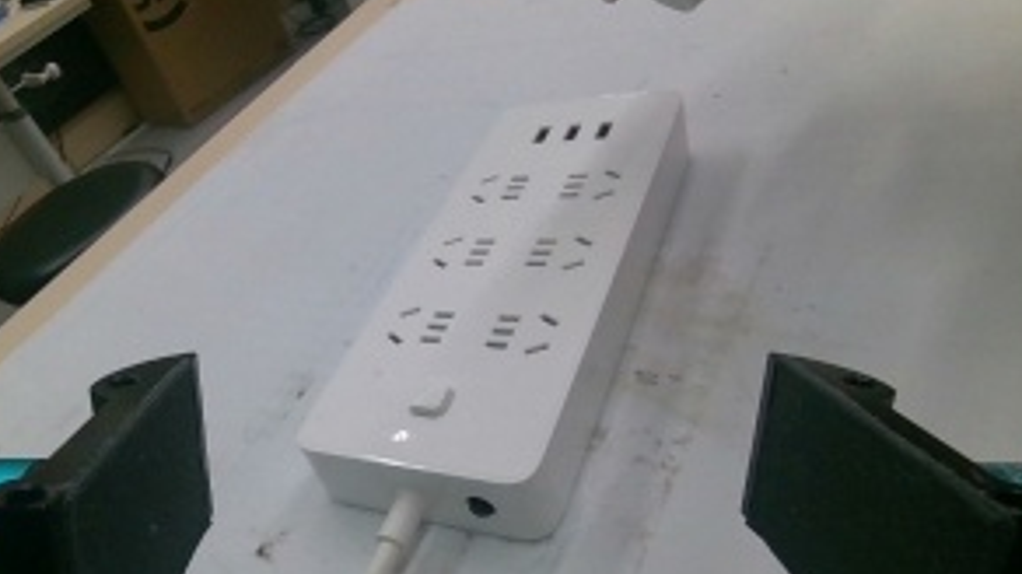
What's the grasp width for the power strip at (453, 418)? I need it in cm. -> 9.1 cm
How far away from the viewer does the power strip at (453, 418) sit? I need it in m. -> 0.234 m
